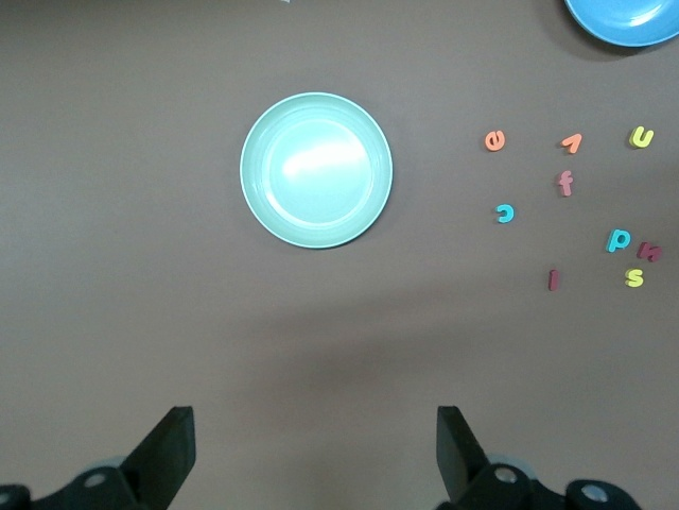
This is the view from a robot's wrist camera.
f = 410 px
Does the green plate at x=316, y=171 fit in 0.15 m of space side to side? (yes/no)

No

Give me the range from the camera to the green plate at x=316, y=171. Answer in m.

0.547

